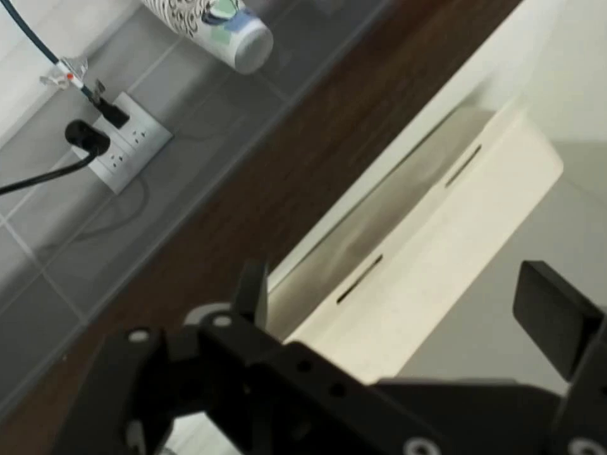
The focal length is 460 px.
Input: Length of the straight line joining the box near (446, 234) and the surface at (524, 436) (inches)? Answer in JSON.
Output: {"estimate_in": 6.7}
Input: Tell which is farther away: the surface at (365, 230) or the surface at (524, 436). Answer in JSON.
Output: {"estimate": "surface at (365, 230)"}
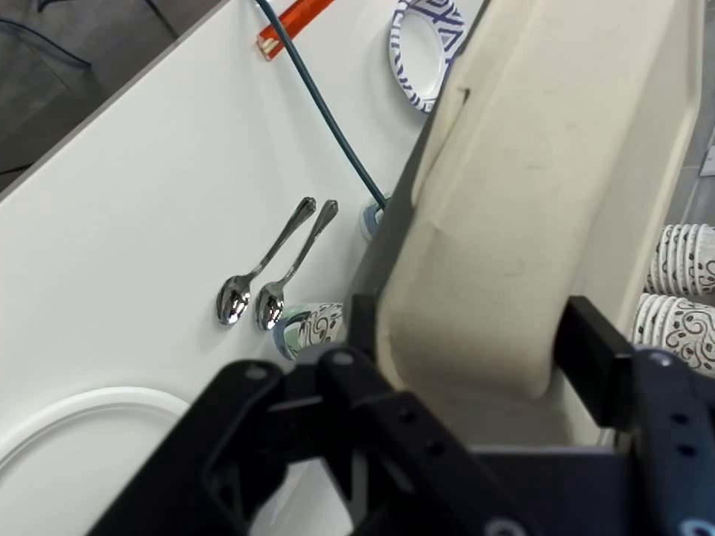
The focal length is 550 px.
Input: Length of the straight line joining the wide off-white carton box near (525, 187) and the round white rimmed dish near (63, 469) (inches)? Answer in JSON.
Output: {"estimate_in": 17.0}
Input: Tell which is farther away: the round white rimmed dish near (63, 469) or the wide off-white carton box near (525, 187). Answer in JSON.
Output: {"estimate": "round white rimmed dish"}
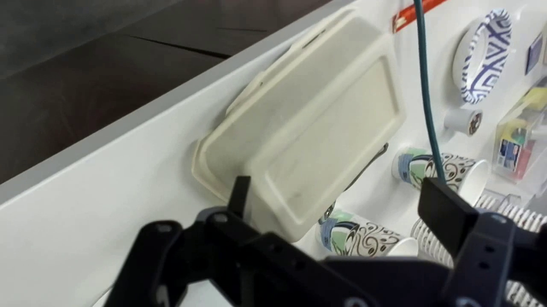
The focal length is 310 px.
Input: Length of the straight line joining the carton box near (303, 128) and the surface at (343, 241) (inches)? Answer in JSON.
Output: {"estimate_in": 8.0}
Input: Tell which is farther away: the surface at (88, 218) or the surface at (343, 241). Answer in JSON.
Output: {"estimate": "surface at (343, 241)"}
